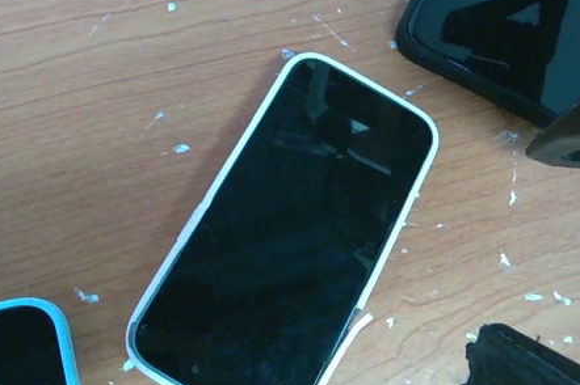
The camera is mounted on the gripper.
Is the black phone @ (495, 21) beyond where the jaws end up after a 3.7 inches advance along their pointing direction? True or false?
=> True
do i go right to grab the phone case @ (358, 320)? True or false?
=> True
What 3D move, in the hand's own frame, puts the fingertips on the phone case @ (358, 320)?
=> 2.1 inches right / 2.8 inches down / 3.6 inches forward
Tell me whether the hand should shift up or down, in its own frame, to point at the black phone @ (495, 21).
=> Up
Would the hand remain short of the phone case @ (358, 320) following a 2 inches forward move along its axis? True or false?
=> True
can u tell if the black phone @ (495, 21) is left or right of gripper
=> Right
